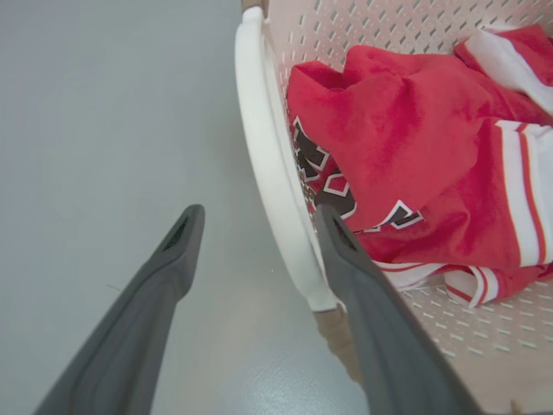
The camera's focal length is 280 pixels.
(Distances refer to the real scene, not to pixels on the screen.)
Pixel [155, 44] lies at a distance from pixel [492, 180] of about 299 mm.
Pixel [208, 374] lies at a distance from pixel [491, 27] of about 347 mm.
Pixel [111, 46] lies at a distance from pixel [186, 259] of about 290 mm.
The distance from the camera to pixel [492, 180] comes out to 170 mm.
Pixel [186, 259] lies at roughly 83 mm from the camera.
Depth-wise, of pixel [111, 46] and pixel [208, 374], the nearer is pixel [208, 374].
Between pixel [441, 49] and pixel [155, 44], the one closer to the camera is pixel [441, 49].
